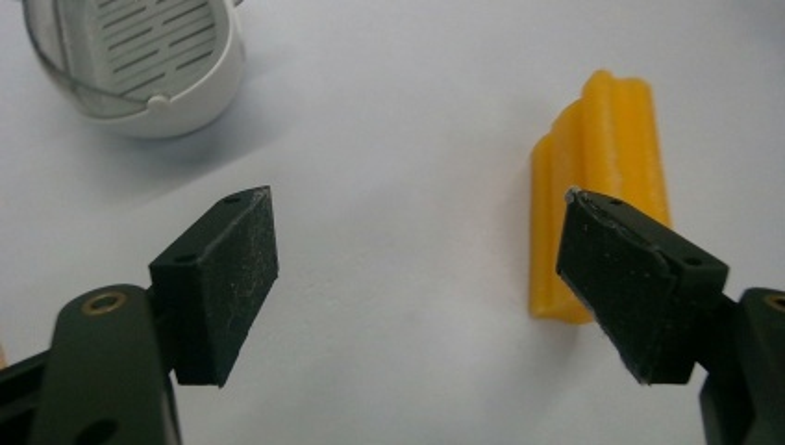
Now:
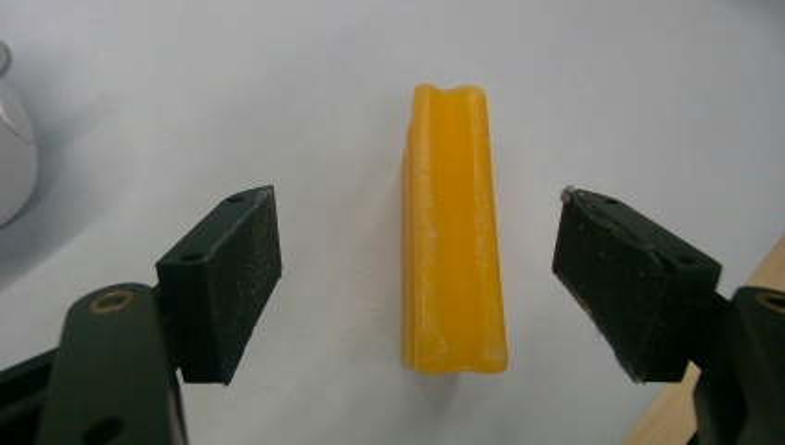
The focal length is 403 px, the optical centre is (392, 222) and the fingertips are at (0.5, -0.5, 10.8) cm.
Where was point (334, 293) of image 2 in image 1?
[469, 246]
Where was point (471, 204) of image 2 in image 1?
[645, 181]
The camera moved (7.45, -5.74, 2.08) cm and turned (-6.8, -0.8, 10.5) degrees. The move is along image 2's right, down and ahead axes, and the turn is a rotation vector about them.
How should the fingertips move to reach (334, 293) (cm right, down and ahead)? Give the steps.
Match in image 1: (469, 246)
Lens distortion: small
With the camera's turn undone = (469, 246) rotated by (6.8, 0.8, -10.5) degrees = (474, 183)
Disparity in x = 474 - 334 = 140 px
Pixels from centre = 474 - 392 = 82 px
Depth = (focal length × move right - pixels from centre × move ahead) / disparity = (403 × 7.45 - 82 × 2.08) / 140 = (3002.35 - 170.56) / 140 = 2831.79 / 140 = 20.2 cm
Right of the camera = (x - centre x) × depth / focal length = (334 - 392) × 20.2 / 403 = -2.9 cm
Down from the camera = (y - centre y) × depth / focal length = (293 - 222) × 20.2 / 403 = 3.6 cm
Offset = (right, down, depth) - fingertips = (-2.9, 3.6, 20.2) - (0.5, -0.5, 10.8) = (-3.4, 4.1, 9.4) cm
Is that point where the fingertips would close? no
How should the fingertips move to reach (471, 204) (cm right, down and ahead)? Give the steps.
Match in image 1: (645, 181)
Lens distortion: small
With the camera's turn undone = (645, 181) rotated by (6.8, 0.8, -10.5) degrees = (643, 83)
Disparity in x = 643 - 471 = 172 px
Pixels from centre = 643 - 392 = 251 px
Depth = (focal length × move right - pixels from centre × move ahead) / disparity = (403 × 7.45 - 251 × 2.08) / 172 = (3002.35 - 522.08) / 172 = 2480.27 / 172 = 14.4 cm
Right of the camera = (x - centre x) × depth / focal length = (471 - 392) × 14.4 / 403 = 2.8 cm
Down from the camera = (y - centre y) × depth / focal length = (204 - 222) × 14.4 / 403 = -0.6 cm
Offset = (right, down, depth) - fingertips = (2.8, -0.6, 14.4) - (0.5, -0.5, 10.8) = (2.3, -0.1, 3.6) cm
Is that point where the fingertips would close? no
